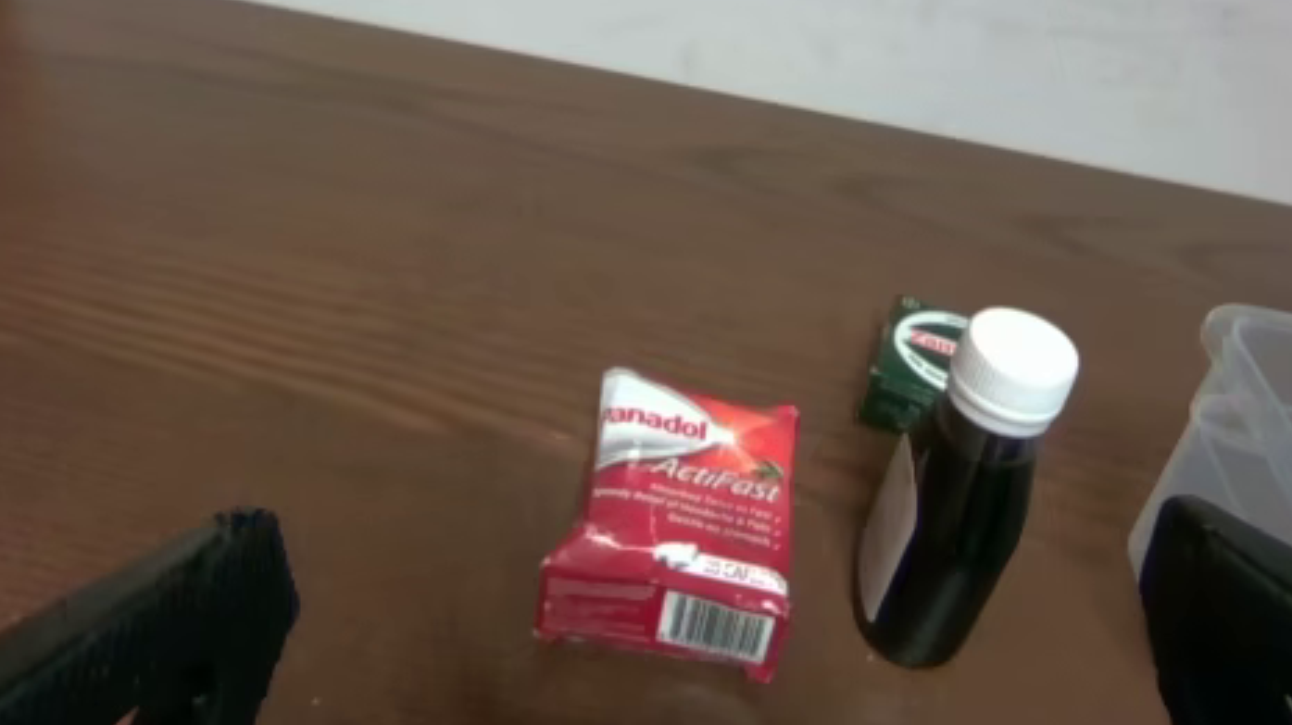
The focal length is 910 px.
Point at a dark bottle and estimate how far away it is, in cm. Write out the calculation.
Position in the image: (951, 501)
Edge pixels: (895, 459), (1022, 514)
Size in pixels = √((1022 − 895)² + (514 − 459)²) = 138 px
True size ≈ 3.8 cm
Distance = focal length × true size ÷ size in pixels = 910 × 3.8 ÷ 138 = 25.1 cm
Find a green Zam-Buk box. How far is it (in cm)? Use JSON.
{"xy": [907, 376], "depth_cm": 35.3}
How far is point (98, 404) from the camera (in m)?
0.31
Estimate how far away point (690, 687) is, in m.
0.26
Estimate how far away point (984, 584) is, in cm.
25.2
